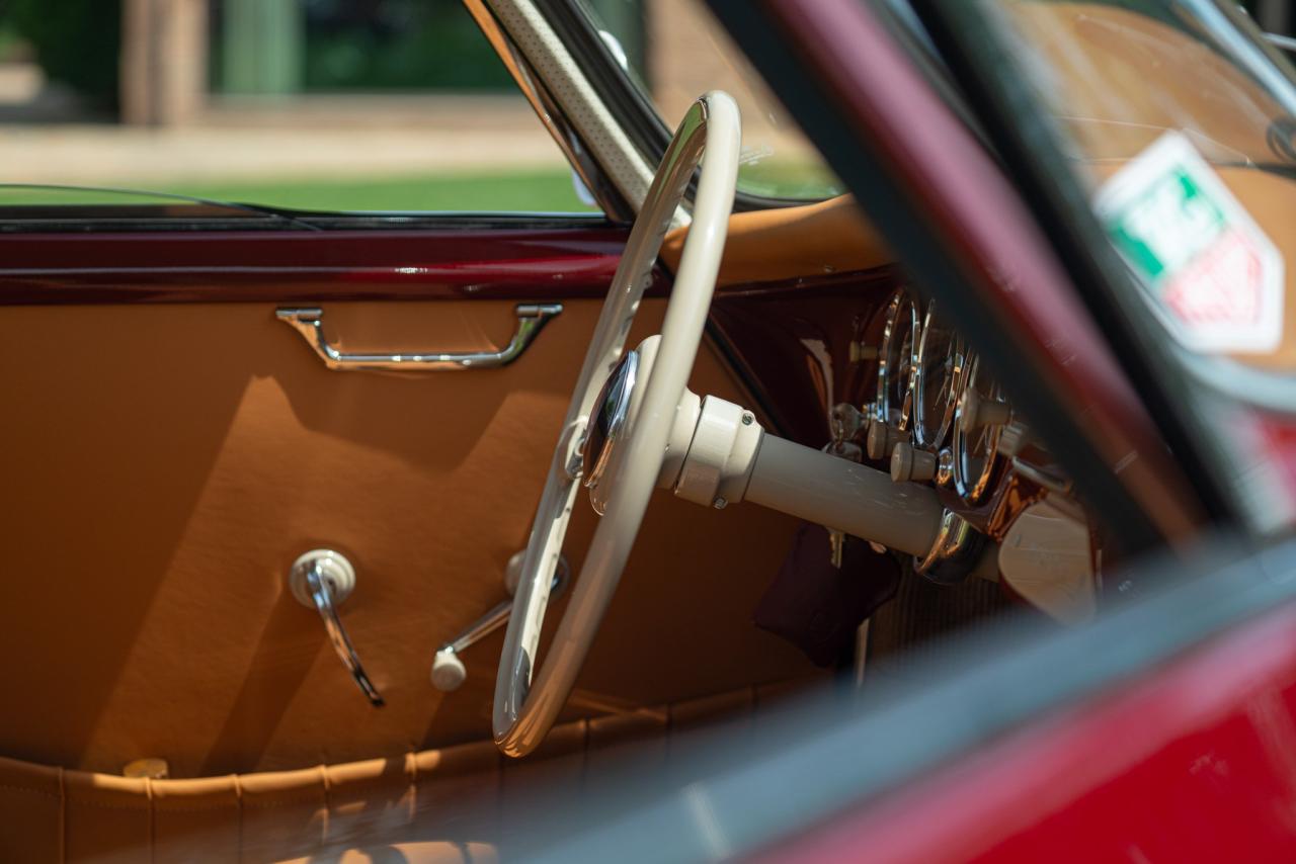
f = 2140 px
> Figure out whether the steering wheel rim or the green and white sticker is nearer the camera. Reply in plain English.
The green and white sticker is the nearer one.
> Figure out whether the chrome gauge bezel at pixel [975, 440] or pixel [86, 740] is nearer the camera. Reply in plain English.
The chrome gauge bezel at pixel [975, 440] is the nearer one.
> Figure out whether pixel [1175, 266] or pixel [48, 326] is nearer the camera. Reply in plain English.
Pixel [1175, 266] is the nearer one.
